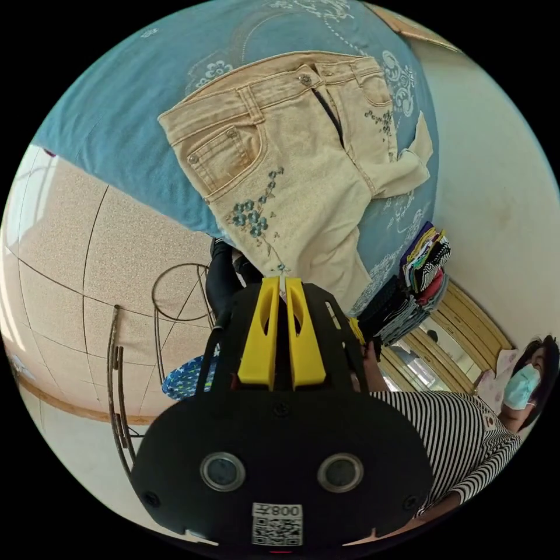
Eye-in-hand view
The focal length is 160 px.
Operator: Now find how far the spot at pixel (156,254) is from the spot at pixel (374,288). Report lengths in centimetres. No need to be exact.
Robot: Somewhere around 145cm.
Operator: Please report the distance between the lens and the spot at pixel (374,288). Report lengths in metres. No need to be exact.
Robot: Roughly 1.02m from the viewpoint.
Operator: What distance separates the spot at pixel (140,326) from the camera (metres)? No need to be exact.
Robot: 1.03m from the camera.
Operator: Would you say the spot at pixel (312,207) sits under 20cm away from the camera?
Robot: no
